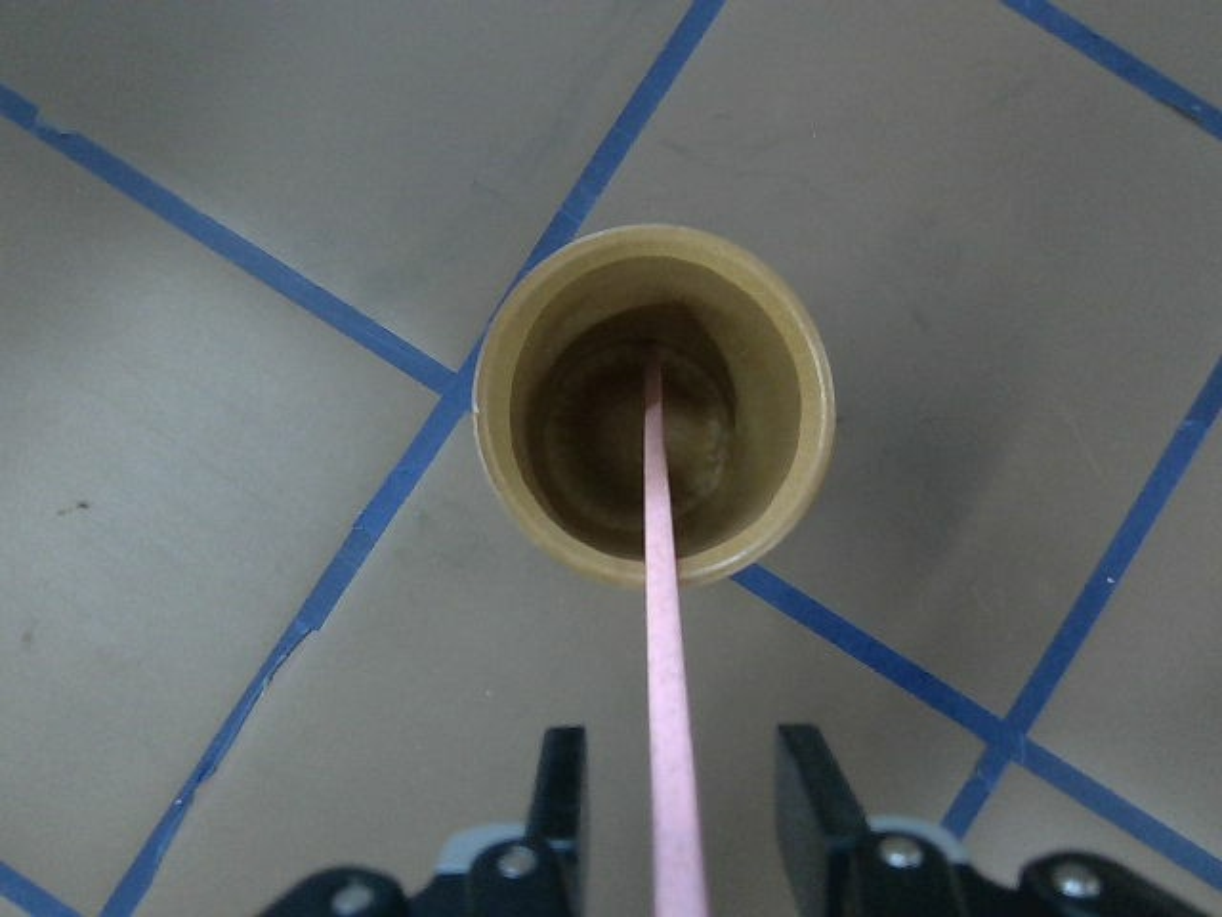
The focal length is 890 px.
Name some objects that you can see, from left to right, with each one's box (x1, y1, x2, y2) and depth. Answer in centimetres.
beige cup: [474, 225, 834, 585], 27.6 cm
pink stick: [643, 352, 708, 917], 12.3 cm

